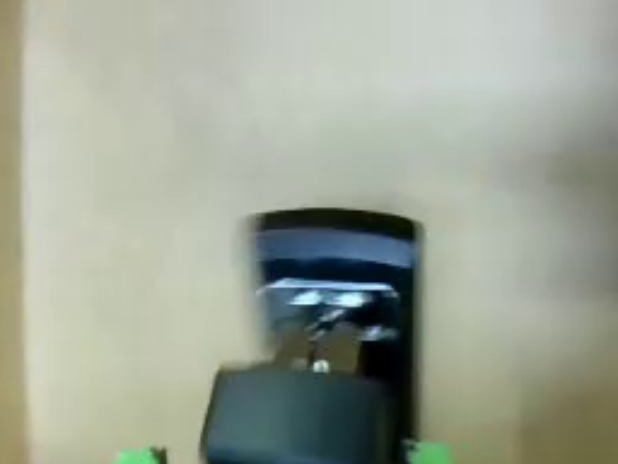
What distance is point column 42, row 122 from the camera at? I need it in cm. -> Approximately 25.5 cm
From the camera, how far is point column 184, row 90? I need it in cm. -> Approximately 24.1 cm
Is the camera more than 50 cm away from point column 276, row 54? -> Nope
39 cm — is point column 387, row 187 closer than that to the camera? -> Yep
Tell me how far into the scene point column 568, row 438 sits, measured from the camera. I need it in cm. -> Approximately 22.0 cm
